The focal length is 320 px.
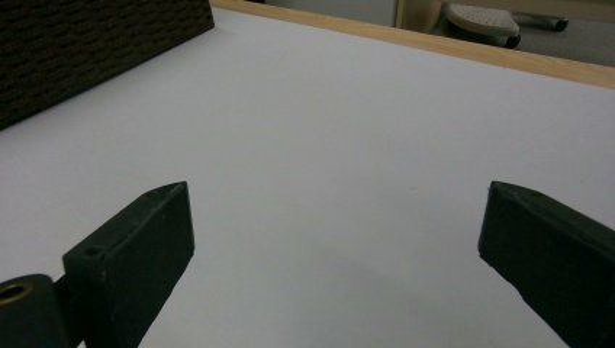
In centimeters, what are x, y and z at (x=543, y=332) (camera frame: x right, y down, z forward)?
(12.4, 8.4, 16.4)

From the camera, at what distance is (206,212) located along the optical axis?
242 mm

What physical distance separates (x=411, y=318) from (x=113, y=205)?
237 mm

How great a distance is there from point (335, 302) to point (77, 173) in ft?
0.857

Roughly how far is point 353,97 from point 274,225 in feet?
0.569

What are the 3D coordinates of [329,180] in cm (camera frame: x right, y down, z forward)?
(1.8, 0.6, 25.4)

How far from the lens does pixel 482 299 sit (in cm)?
17.9

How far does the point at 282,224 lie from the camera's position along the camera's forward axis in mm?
229

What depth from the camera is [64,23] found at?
1.154 feet

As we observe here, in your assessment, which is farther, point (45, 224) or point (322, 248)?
point (45, 224)

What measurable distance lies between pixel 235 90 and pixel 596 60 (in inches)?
69.92

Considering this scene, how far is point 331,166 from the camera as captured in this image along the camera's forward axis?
0.266 meters

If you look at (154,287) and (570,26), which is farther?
(570,26)

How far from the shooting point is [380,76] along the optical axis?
360 mm

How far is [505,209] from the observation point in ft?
0.271

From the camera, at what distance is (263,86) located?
0.367m

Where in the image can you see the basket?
[89,50]

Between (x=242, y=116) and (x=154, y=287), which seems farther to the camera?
(x=242, y=116)
